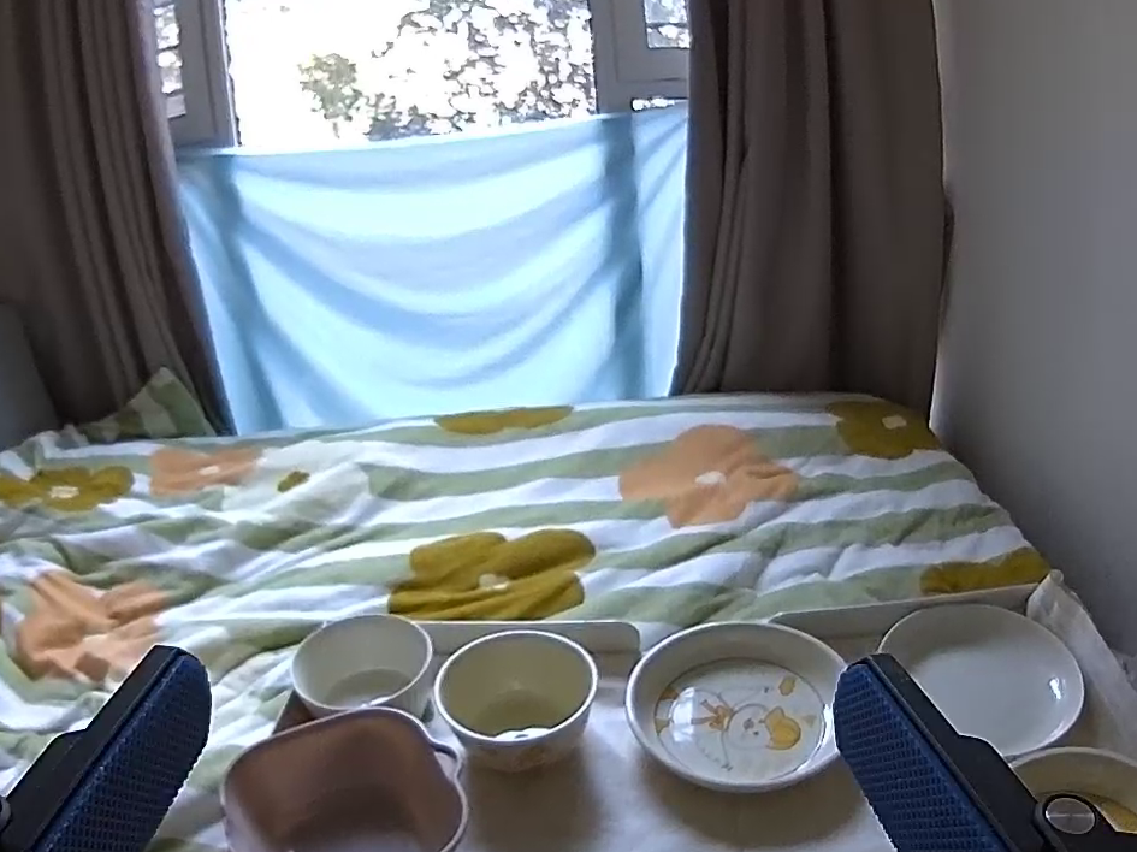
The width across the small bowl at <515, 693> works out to 4 in.
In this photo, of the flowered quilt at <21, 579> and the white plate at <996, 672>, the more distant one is the flowered quilt.
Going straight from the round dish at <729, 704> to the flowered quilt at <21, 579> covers 38 in.
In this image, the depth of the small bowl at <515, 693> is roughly 20 in.
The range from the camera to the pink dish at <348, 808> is 17 in.
